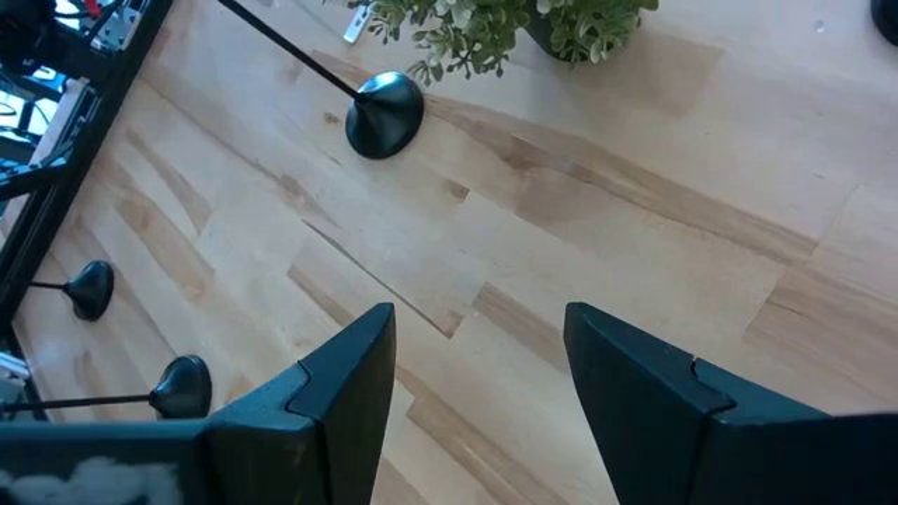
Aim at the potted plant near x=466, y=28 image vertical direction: up
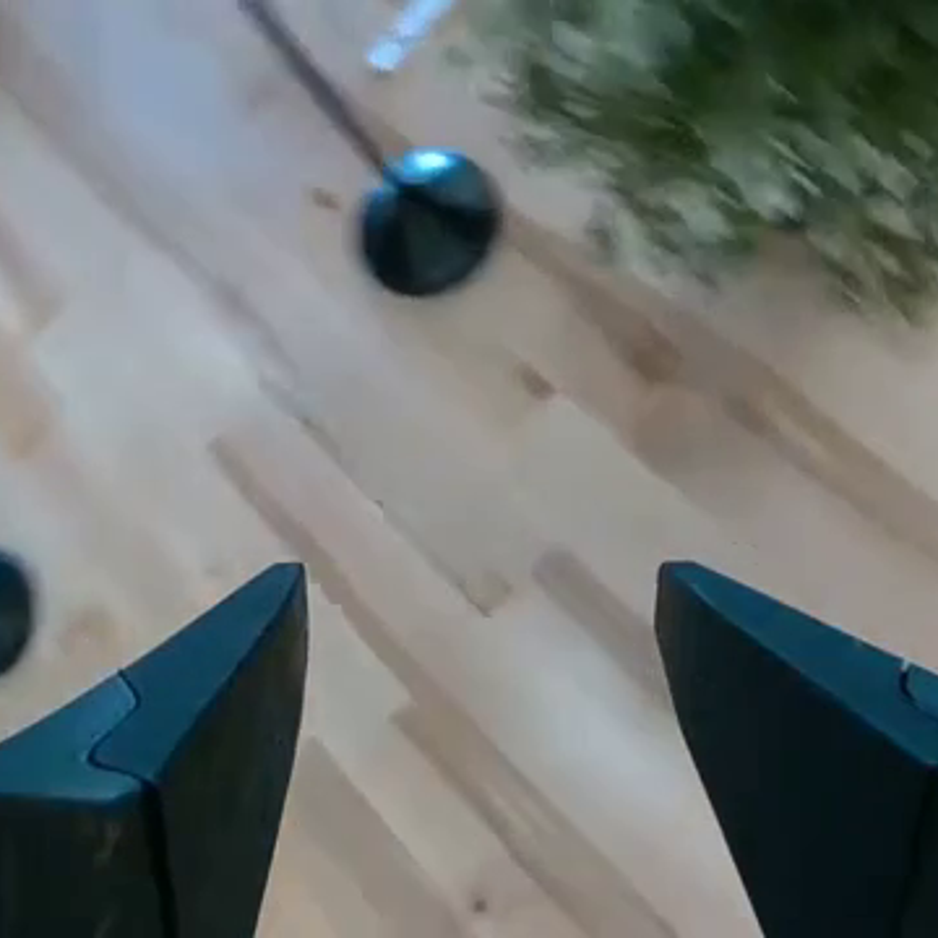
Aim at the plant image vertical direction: up
